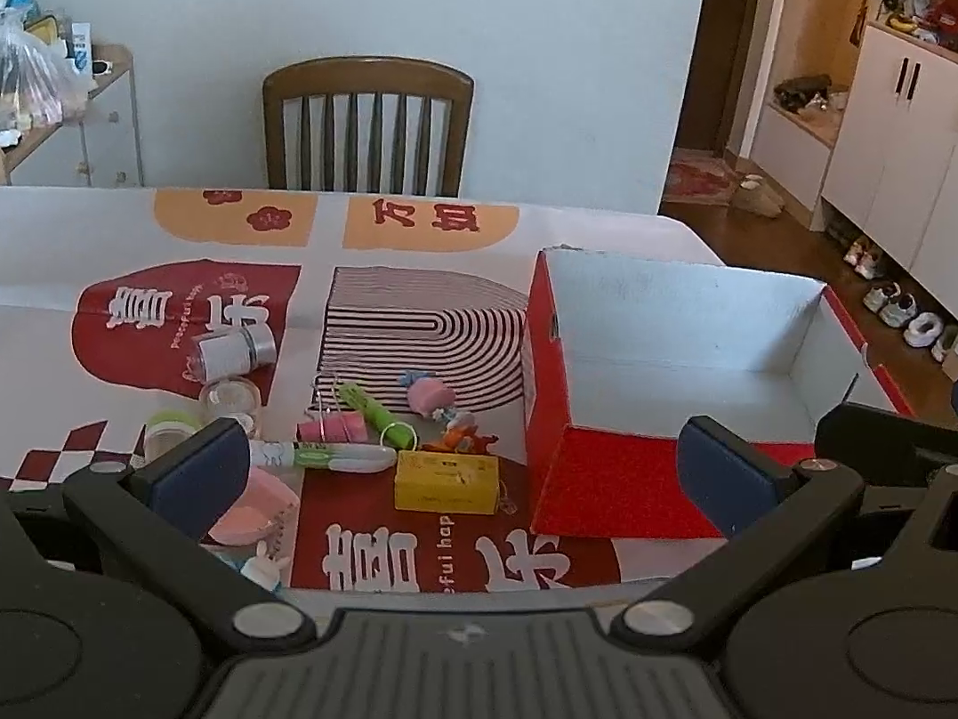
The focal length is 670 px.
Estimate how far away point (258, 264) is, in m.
0.699
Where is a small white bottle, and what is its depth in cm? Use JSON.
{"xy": [234, 351], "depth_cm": 52.3}
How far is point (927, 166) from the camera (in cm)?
196.9
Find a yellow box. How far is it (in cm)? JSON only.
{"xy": [446, 482], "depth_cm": 43.4}
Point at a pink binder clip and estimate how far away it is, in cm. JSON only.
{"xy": [332, 429], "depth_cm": 48.0}
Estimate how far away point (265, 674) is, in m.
0.049
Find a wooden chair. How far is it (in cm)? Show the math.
Position in the image: (367, 126)
Edges: (263, 121), (469, 129)
Size in the image = √((469 − 263)² + (129 − 121)²) = 206 px
Physical size ≈ 45.1 cm
Depth = focal length × physical size / size in the image = 670 × 45.1 / 206 = 146.7 cm
